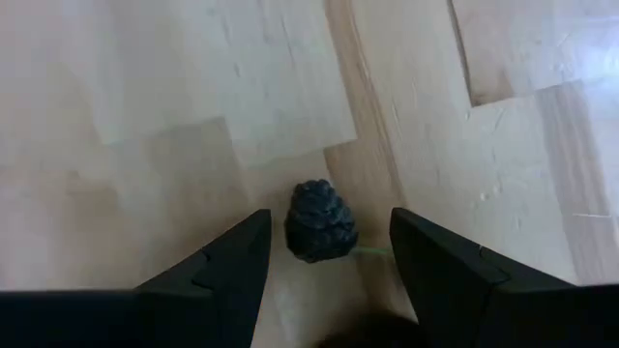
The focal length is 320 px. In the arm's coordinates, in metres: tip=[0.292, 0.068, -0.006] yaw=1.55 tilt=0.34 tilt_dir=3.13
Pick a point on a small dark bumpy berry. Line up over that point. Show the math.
Small dark bumpy berry: pixel (321, 222)
Where the gripper would land: (337, 226)
Offset right in the picture ≈ -0.006 m
Offset up in the picture ≈ 0.003 m
Picture right, in the arm's axes = (cos(yaw), sin(yaw)) = (cos(1.55), sin(1.55)) = (0.021, 1.000)
Picture up, in the arm's axes = (-sin(yaw), cos(yaw)) = (-1.000, 0.021)
Move = offset right · picture right + offset up · picture up = -0.006 · (0.021, 1.000) + 0.003 · (-1.000, 0.021) = (-0.003, -0.006) m
New position = tip + move = (0.292, 0.068) + (-0.003, -0.006) = (0.289, 0.062) m
Length of the move = √((-0.003)² + (-0.006)²) = 0.007 m
Lined up already (within 0.02 m)? 0.007 < 0.02, so yes
